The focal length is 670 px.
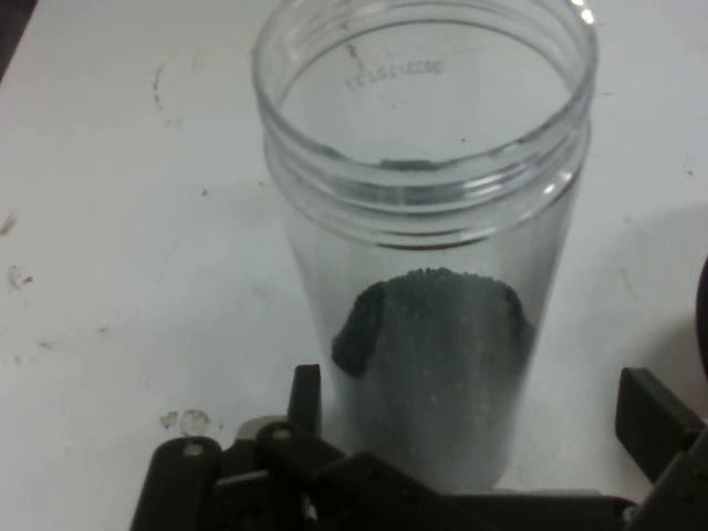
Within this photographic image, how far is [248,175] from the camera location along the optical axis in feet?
1.153

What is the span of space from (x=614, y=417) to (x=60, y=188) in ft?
0.960

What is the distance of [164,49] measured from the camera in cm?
42.1

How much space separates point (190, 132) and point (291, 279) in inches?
4.75

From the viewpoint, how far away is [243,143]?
366 mm

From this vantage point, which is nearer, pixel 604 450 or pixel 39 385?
pixel 604 450

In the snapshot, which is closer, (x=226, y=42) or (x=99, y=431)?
(x=99, y=431)

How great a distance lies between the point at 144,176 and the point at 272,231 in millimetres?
84

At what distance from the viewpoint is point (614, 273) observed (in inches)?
11.54

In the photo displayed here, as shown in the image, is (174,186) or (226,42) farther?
(226,42)

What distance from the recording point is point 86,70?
0.417 metres

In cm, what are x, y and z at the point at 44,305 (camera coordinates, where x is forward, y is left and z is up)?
(31.6, 14.5, -1.9)

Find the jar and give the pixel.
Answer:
(426, 277)

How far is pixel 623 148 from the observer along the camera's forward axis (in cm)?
33.4

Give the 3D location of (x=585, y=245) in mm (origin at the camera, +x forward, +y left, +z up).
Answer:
(303, -104, 9)

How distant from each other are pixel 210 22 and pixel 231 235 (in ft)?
0.582

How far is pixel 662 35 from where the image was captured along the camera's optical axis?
377 millimetres

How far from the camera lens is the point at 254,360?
288mm
